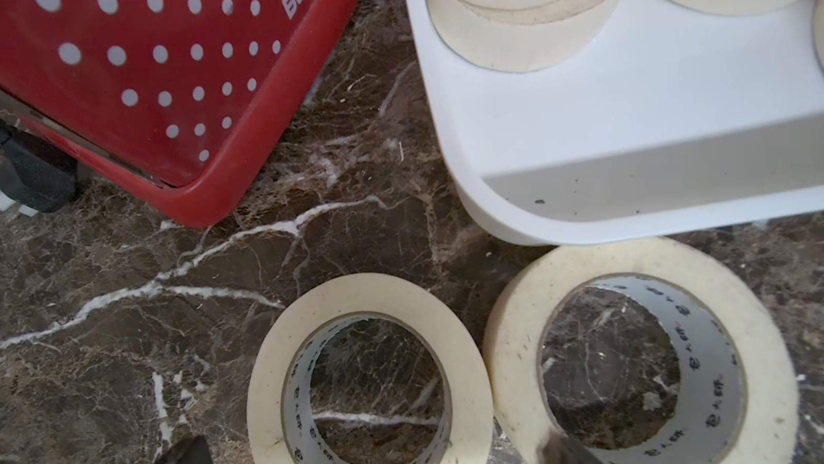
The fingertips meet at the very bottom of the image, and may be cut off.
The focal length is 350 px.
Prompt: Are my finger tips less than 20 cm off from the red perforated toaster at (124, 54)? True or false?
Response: true

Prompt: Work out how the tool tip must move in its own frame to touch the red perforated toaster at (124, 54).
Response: 9.4 cm to the left; 9.2 cm up; 8.6 cm forward

